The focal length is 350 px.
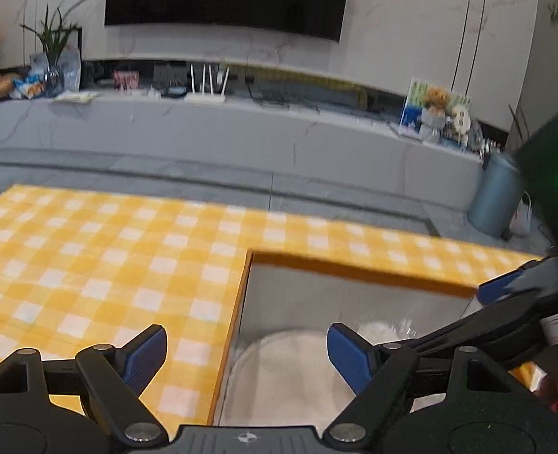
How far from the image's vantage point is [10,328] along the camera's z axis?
0.900 feet

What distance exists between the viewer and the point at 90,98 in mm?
1477

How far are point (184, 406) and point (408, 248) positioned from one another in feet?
1.421

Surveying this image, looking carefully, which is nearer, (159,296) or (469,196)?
(159,296)

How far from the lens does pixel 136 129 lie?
156.8cm

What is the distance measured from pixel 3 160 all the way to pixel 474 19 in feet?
8.643

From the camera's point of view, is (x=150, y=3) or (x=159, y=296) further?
(x=150, y=3)

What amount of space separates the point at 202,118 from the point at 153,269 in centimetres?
128.5

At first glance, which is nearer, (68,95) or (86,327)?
(86,327)

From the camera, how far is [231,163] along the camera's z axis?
1.666 metres

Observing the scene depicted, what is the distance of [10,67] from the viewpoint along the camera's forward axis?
1.526 meters

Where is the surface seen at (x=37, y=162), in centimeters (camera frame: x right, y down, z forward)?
(-120.8, -34.9, 145.1)

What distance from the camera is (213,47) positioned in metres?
1.583

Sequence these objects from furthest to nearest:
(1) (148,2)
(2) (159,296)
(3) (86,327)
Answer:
(1) (148,2) > (2) (159,296) > (3) (86,327)

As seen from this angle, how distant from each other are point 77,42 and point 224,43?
0.824m

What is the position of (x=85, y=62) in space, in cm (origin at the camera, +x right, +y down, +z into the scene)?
(-105.2, -94.4, 159.8)

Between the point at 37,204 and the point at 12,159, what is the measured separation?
144.3cm

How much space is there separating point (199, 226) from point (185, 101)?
1.209 m

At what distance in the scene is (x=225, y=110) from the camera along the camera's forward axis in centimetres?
153.1

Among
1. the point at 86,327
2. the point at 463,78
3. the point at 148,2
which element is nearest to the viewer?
the point at 86,327

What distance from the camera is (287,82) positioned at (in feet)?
5.548

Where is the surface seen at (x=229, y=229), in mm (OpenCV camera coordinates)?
(-71, 4, 509)

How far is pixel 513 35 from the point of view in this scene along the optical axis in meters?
1.432
